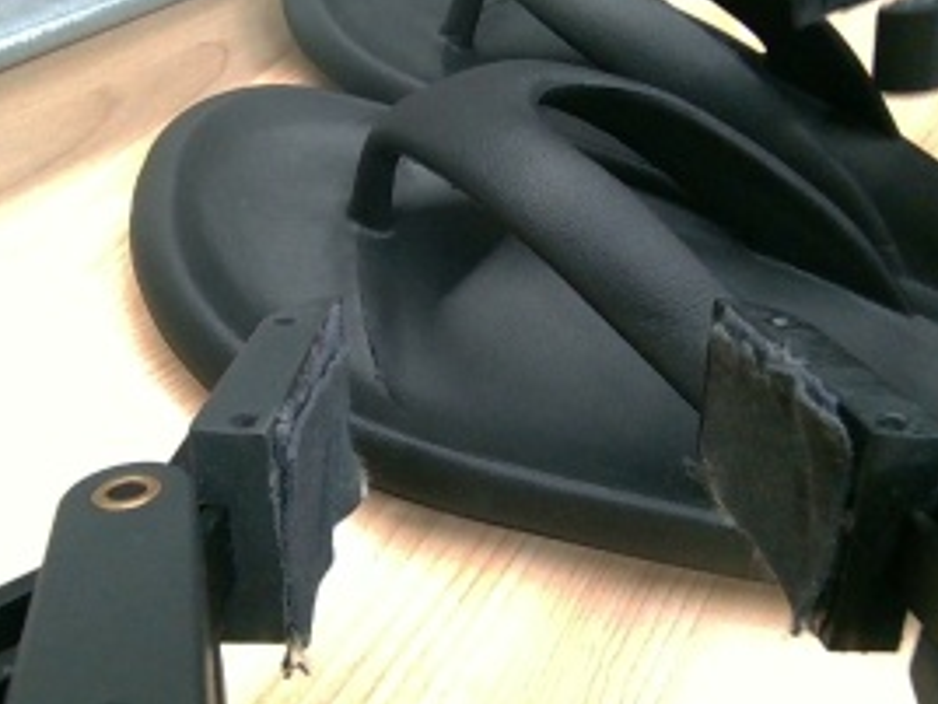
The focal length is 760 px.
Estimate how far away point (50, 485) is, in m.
0.157
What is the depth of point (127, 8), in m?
0.232
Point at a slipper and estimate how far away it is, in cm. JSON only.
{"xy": [526, 408], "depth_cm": 17.8}
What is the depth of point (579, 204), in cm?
16.4
